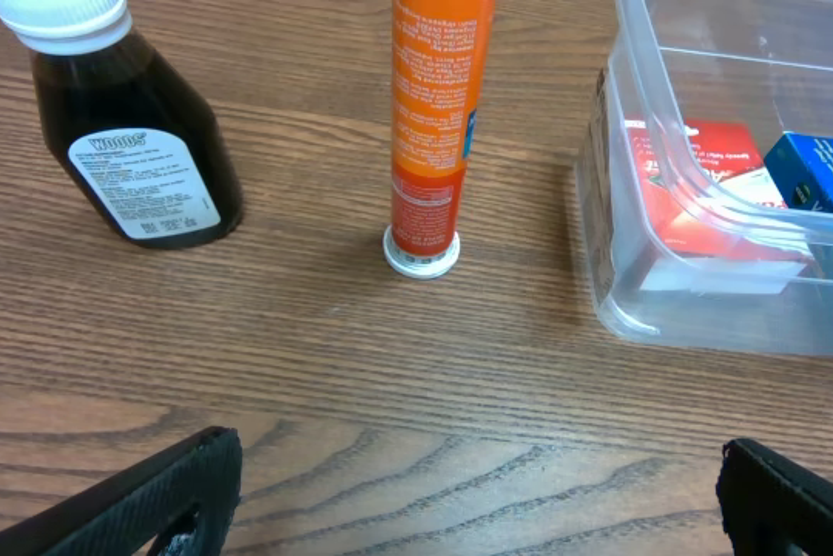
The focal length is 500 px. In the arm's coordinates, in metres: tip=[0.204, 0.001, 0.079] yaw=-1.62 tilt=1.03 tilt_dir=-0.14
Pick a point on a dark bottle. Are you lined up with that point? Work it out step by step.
Dark bottle: pixel (128, 122)
Going straight down, the gripper lands at: (436, 519)
Gap right in the picture: about -0.107 m
Gap up in the picture: about 0.102 m
Picture right, in the arm's axes = (cos(yaw), sin(yaw)) = (cos(-1.62), sin(-1.62)) = (-0.049, -0.999)
Picture up, in the arm's axes = (-sin(yaw), cos(yaw)) = (0.999, -0.049)
Move = gap right * picture right + gap up * picture up = -0.107 * (-0.049, -0.999) + 0.102 * (0.999, -0.049) = (0.107, 0.102) m
New position = tip + move = (0.204, 0.001) + (0.107, 0.102) = (0.311, 0.103) m
Length of the move = sqrt(0.107^2 + 0.102^2) = 0.148 m
Lined up (within 0.02 m)? 0.148 >= 0.02, so no
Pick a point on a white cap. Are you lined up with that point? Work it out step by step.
White cap: pixel (64, 28)
Going straight down, the gripper lands at: (436, 519)
Gap right in the picture: about -0.111 m
Gap up in the picture: about 0.103 m
Picture right, in the arm's axes = (cos(yaw), sin(yaw)) = (cos(-1.62), sin(-1.62)) = (-0.049, -0.999)
Picture up, in the arm's axes = (-sin(yaw), cos(yaw)) = (0.999, -0.049)
Move = gap right * picture right + gap up * picture up = -0.111 * (-0.049, -0.999) + 0.103 * (0.999, -0.049) = (0.108, 0.106) m
New position = tip + move = (0.204, 0.001) + (0.108, 0.106) = (0.312, 0.107) m
Length of the move = sqrt(0.108^2 + 0.106^2) = 0.151 m
Lined up (within 0.02 m)? 0.151 >= 0.02, so no
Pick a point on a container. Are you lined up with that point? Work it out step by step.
Container: pixel (827, 68)
Going straight down, the gripper lands at: (436, 519)
Gap right in the picture: about 0.175 m
Gap up in the picture: about 0.195 m
Picture right, in the arm's axes = (cos(yaw), sin(yaw)) = (cos(-1.62), sin(-1.62)) = (-0.049, -0.999)
Picture up, in the arm's axes = (-sin(yaw), cos(yaw)) = (0.999, -0.049)
Move = gap right * picture right + gap up * picture up = 0.175 * (-0.049, -0.999) + 0.195 * (0.999, -0.049) = (0.186, -0.184) m
New position = tip + move = (0.204, 0.001) + (0.186, -0.184) = (0.390, -0.183) m
Length of the move = sqrt(0.186^2 + (-0.184)^2) = 0.262 m
Lined up (within 0.02 m)? 0.262 >= 0.02, so no
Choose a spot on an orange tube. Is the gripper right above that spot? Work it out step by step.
Orange tube: pixel (440, 30)
Going straight down, the gripper lands at: (436, 519)
Gap right in the picture: about -0.013 m
Gap up in the picture: about 0.096 m
Picture right, in the arm's axes = (cos(yaw), sin(yaw)) = (cos(-1.62), sin(-1.62)) = (-0.049, -0.999)
Picture up, in the arm's axes = (-sin(yaw), cos(yaw)) = (0.999, -0.049)
Move = gap right * picture right + gap up * picture up = -0.013 * (-0.049, -0.999) + 0.096 * (0.999, -0.049) = (0.097, 0.008) m
New position = tip + move = (0.204, 0.001) + (0.097, 0.008) = (0.301, 0.009) m
Length of the move = sqrt(0.097^2 + 0.008^2) = 0.097 m
Lined up (within 0.02 m)? 0.097 >= 0.02, so no
